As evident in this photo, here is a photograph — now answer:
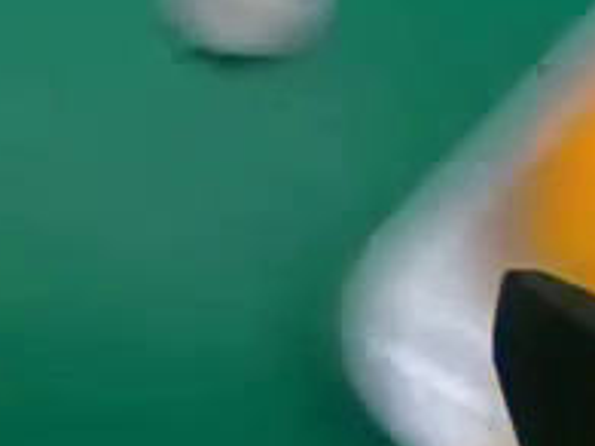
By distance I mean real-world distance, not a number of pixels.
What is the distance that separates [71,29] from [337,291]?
9.5cm

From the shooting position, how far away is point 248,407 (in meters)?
0.248

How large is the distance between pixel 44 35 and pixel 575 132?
0.425 ft

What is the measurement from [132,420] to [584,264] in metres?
0.109

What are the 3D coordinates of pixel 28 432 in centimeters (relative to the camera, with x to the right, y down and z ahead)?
(-6.6, 5.1, 23.9)

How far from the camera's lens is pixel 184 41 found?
255mm

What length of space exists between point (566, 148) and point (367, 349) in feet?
0.221

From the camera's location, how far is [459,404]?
25.5 centimetres

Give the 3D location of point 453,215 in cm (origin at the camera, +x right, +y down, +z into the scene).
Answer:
(3.7, -0.2, 26.0)

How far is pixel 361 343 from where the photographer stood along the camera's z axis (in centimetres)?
25.4

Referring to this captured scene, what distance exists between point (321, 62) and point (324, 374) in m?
0.079

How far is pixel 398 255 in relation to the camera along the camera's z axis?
258mm

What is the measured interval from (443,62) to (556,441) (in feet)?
0.575

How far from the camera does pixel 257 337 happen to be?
0.250 m

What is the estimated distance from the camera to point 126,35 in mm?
253

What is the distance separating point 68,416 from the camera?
0.241m

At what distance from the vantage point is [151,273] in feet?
0.812

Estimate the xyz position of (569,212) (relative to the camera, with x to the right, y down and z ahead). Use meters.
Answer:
(0.057, -0.003, 0.229)
